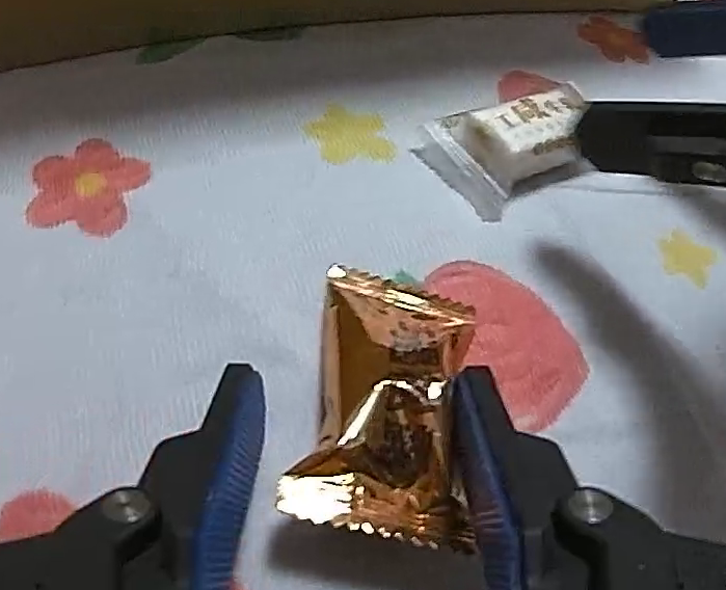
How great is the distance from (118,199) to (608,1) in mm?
221

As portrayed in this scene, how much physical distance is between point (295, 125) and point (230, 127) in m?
0.02

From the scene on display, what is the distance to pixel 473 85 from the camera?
0.666 ft

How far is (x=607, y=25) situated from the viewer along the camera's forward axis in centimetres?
24.5

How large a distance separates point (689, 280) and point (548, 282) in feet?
0.15

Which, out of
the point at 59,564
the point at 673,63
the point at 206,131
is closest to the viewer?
the point at 59,564

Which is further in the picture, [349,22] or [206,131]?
[349,22]

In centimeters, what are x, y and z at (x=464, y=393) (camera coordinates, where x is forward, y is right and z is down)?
(10.9, 1.8, 1.7)

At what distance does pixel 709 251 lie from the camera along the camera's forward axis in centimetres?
17.5

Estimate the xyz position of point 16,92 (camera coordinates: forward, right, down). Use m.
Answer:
(0.172, -0.110, -0.061)

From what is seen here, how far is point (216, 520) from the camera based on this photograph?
0.08 m

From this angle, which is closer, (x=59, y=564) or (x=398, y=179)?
(x=59, y=564)

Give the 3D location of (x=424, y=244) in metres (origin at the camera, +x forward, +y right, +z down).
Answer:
(0.161, 0.016, -0.013)

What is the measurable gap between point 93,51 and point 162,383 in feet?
0.40

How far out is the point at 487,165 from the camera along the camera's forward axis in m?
0.17

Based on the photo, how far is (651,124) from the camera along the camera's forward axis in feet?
0.42

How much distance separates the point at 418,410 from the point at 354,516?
2.2cm

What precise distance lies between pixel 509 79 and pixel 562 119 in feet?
0.14

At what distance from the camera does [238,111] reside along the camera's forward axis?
0.588 feet

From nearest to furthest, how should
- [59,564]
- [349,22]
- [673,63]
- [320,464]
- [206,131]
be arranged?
[59,564], [320,464], [206,131], [349,22], [673,63]

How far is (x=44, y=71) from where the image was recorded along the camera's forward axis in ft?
0.59

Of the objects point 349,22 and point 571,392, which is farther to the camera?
point 349,22

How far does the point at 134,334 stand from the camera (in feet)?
0.44
